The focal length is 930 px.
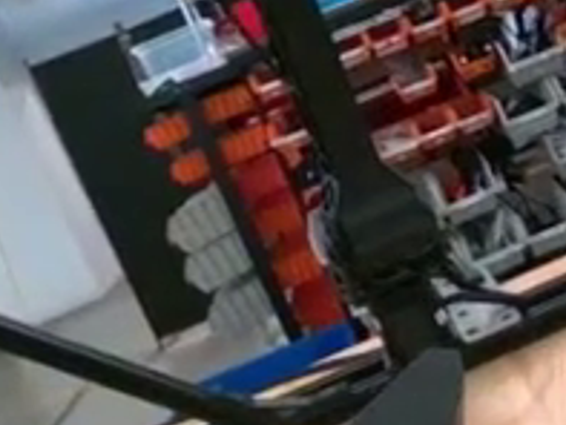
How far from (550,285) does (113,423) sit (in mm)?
3011

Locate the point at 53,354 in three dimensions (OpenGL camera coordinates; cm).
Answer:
(-17.1, -10.8, -73.9)

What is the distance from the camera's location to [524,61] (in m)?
2.10

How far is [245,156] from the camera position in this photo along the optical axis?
254.2 centimetres

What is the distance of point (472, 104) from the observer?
7.176ft

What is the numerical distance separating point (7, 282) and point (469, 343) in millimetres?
4446

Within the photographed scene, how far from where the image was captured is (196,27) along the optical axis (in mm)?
2760

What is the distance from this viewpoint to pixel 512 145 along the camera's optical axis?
221.4 cm

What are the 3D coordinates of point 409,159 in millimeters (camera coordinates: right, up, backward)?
(306, 127, -2193)

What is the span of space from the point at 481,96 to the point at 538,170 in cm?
24.0

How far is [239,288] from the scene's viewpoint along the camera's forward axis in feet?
8.79

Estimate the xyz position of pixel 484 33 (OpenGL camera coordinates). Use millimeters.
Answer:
(480, 426, -2162)

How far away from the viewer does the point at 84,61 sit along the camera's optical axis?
156.82 inches

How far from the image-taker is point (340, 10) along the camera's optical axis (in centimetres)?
213.8

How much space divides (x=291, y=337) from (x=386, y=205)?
1.95 m

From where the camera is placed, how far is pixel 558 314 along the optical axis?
711 mm

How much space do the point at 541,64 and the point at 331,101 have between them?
153.0cm
